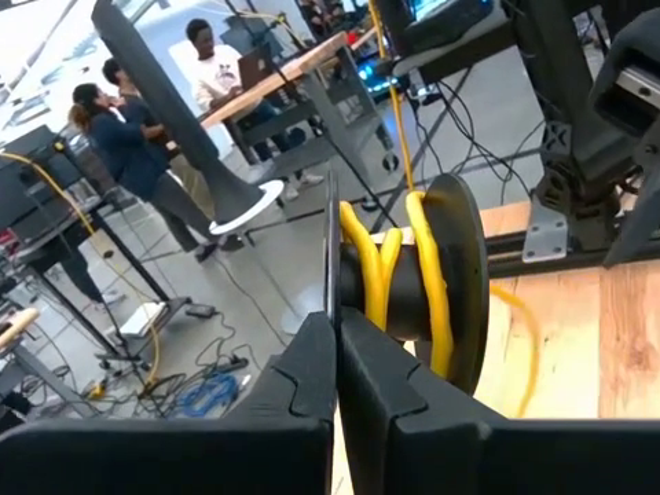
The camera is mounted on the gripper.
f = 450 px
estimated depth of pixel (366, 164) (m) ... 3.06
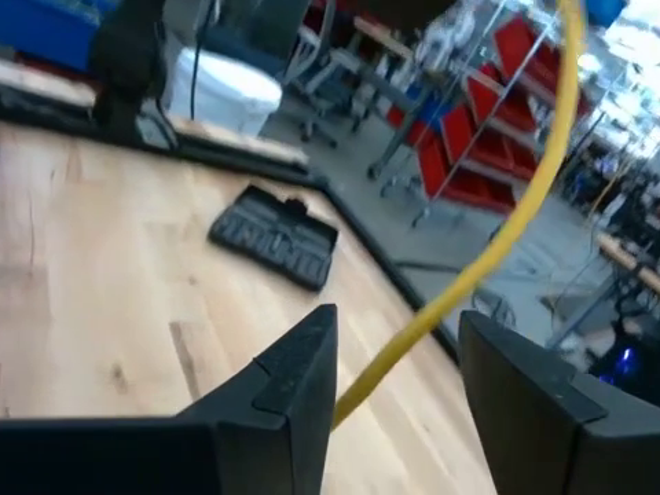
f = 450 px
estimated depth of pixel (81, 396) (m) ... 0.33
